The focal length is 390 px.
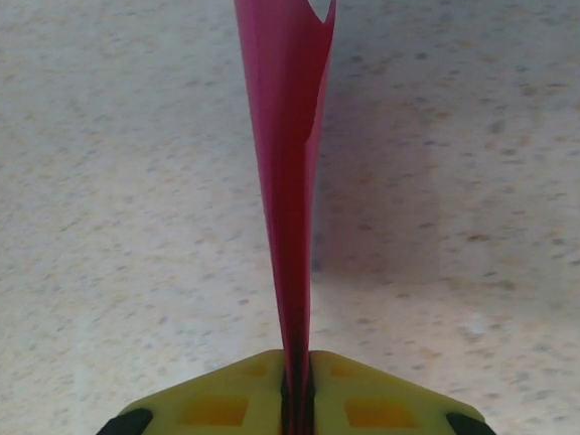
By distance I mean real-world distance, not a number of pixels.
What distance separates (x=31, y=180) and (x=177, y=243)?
0.142 metres

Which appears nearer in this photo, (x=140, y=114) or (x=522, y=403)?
(x=522, y=403)

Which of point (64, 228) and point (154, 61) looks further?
point (64, 228)

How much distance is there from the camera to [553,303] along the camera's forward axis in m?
0.125

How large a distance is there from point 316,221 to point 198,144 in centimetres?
7.6

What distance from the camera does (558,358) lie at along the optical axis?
0.124 metres

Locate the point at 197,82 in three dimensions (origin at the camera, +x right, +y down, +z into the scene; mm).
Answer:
(-47, -69, 200)

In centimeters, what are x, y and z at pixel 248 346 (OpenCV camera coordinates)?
(-1.9, 6.0, 18.1)

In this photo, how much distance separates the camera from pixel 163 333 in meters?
0.207

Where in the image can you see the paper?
[287, 155]

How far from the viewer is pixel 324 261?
0.538 ft

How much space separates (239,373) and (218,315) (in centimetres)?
11.7

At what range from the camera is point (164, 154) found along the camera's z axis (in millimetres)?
210

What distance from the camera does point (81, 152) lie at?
24.4 cm

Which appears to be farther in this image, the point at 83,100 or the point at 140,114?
the point at 83,100

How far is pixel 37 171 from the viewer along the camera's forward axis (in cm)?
26.6

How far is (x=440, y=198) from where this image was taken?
14.3 centimetres

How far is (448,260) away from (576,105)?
64 millimetres
